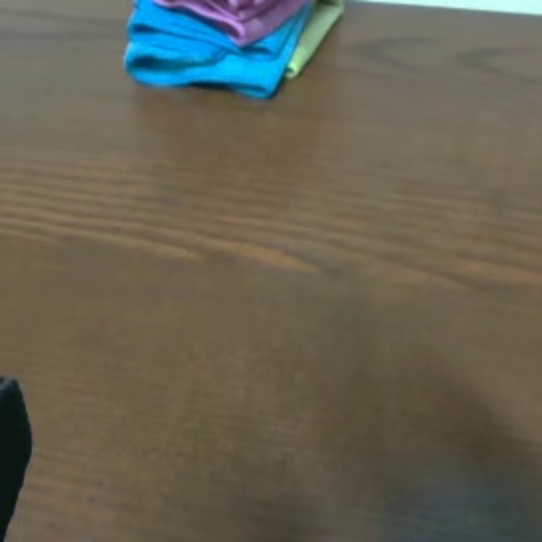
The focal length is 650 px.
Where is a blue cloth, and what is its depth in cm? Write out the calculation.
Position in the image: (179, 56)
Edge pixels: (130, 42), (292, 51)
Size in the image = sqrt((292 - 130)**2 + (51 - 42)**2) = 162 px
Actual size ~ 11.5 cm
Distance = focal length * actual size / size in the image = 650 * 11.5 / 162 = 46.1 cm
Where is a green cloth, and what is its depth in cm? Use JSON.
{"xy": [297, 64], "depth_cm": 48.6}
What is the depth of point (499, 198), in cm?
37.9
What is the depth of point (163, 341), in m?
0.294
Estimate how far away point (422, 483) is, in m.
0.245
